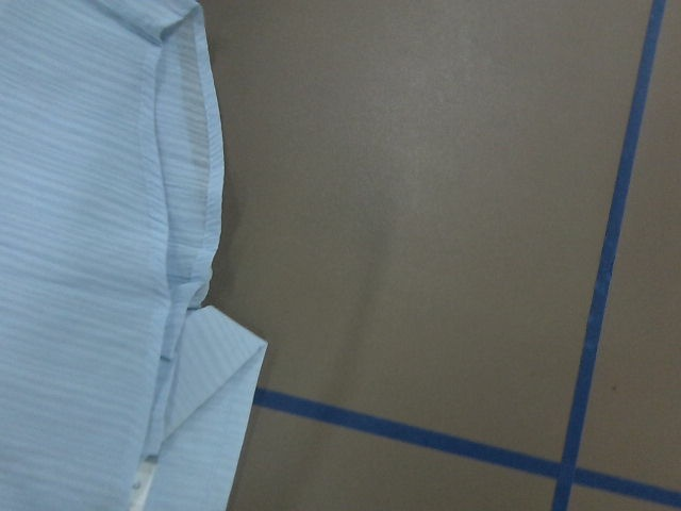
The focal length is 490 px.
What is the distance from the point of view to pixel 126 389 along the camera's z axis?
0.253 metres

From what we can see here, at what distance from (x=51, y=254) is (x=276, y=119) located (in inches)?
5.58

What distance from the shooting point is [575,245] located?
0.312 meters

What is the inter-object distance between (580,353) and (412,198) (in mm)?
142

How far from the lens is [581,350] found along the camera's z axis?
0.997 feet

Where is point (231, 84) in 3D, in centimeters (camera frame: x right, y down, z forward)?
(-6.4, -9.9, 28.7)

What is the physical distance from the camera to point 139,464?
0.251 m

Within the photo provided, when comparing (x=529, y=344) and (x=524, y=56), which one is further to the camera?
(x=524, y=56)

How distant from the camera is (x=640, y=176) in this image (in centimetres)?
32.7

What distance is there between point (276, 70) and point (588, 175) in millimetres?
210

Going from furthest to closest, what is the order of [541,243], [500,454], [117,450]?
[541,243] > [500,454] > [117,450]

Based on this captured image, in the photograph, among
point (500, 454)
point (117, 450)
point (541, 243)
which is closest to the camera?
point (117, 450)

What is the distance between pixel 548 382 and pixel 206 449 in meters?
0.201

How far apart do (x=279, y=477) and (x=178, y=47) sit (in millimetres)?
247

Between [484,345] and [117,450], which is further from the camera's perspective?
[484,345]

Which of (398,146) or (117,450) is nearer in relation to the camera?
(117,450)

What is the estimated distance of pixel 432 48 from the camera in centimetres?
31.2

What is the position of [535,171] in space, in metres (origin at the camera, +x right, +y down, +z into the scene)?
(0.124, -0.052, 0.314)

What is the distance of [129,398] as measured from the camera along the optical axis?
0.828 ft

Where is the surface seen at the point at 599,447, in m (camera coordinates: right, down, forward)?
(0.156, 0.118, 0.298)

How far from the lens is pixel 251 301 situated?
0.274m

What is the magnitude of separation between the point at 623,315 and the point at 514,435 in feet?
0.344

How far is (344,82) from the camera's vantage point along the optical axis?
0.299 metres
